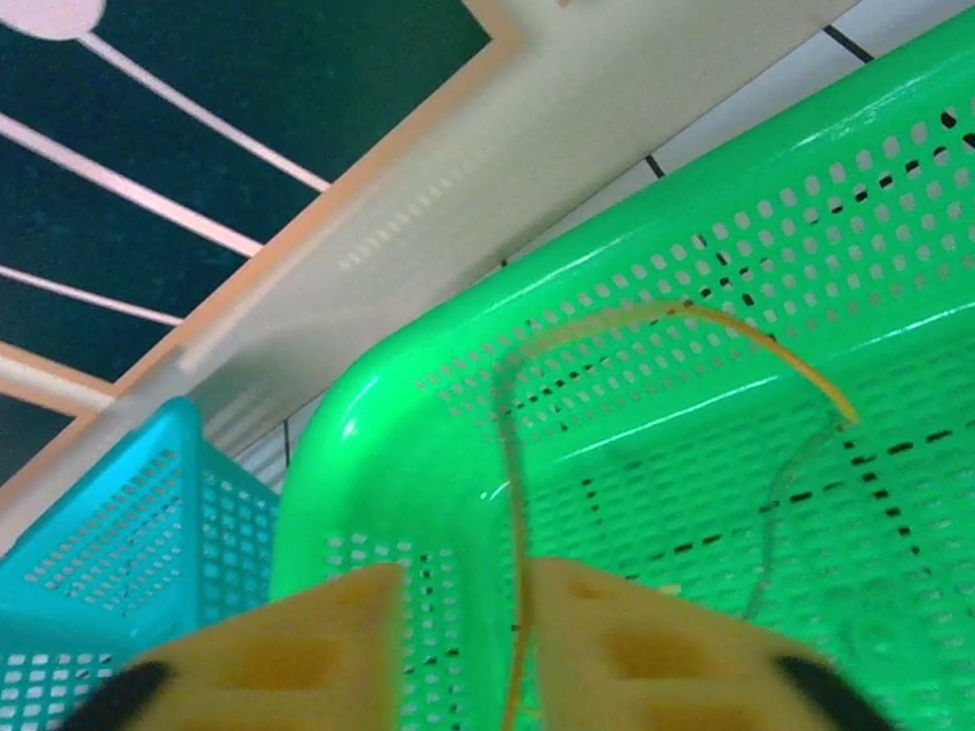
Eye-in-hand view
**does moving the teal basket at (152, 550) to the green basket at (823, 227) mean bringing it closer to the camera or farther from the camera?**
closer

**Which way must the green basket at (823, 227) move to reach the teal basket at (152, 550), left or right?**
left

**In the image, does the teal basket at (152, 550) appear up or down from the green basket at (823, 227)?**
down

